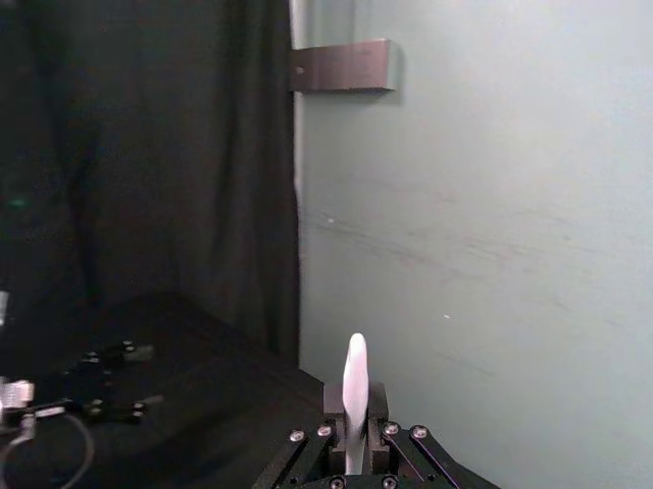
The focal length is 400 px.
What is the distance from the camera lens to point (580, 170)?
0.623 m

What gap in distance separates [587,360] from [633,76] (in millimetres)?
446

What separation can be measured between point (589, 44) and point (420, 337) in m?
0.608

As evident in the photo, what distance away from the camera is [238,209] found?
0.998 meters

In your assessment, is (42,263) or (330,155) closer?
(42,263)

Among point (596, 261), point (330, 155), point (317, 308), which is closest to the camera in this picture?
point (596, 261)

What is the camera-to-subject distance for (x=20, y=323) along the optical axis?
0.798 meters

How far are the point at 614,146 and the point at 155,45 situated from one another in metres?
0.832

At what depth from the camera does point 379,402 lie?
0.480 feet

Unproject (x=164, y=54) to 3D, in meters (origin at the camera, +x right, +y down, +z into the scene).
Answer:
(-0.327, -0.388, 0.809)

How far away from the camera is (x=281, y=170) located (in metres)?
0.983

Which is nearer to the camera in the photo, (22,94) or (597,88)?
(597,88)

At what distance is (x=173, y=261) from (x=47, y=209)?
0.953ft

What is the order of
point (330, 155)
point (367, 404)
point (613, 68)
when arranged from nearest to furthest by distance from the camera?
point (367, 404) < point (613, 68) < point (330, 155)

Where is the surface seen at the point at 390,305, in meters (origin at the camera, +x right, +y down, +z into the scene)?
(0.147, 0.137, 0.919)

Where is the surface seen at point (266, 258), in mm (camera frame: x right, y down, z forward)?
(-154, 34, 1052)

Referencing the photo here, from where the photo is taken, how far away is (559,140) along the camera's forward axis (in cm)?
63.1

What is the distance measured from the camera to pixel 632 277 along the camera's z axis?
60.8 centimetres

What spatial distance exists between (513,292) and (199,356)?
585mm

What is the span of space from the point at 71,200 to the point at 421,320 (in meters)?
0.762

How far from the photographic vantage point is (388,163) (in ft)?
2.777

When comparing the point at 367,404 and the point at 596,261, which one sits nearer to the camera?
the point at 367,404

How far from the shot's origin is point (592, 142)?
0.603 m
